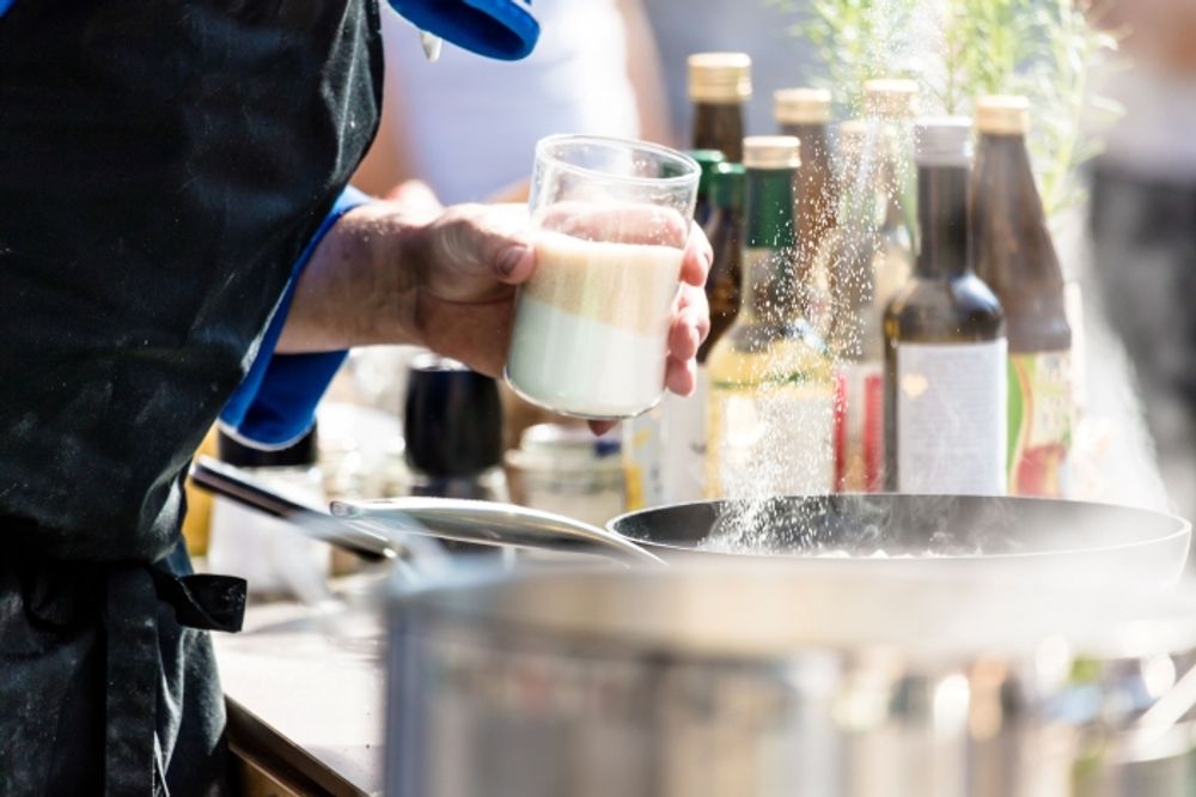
Q: Estimate the real-world distance between the dark brown bottle at pixel (x=1025, y=294) and the green glass bottle at pixel (x=770, y=354).
A) 0.12 m
B) 0.18 m
A: B
Q: What's the camera's distance to the blue cuff at pixel (x=285, y=375)?
A) 1.39 m
B) 0.95 m
A: A
Q: Give the depth of the bottle with black cap at pixel (x=945, y=340) relative to the camera.
A) 1.35 m
B) 0.80 m
A: A
Q: Tell me the distance from the camera to the clear glass tumbler.
A) 1.20 m
B) 0.80 m
A: A
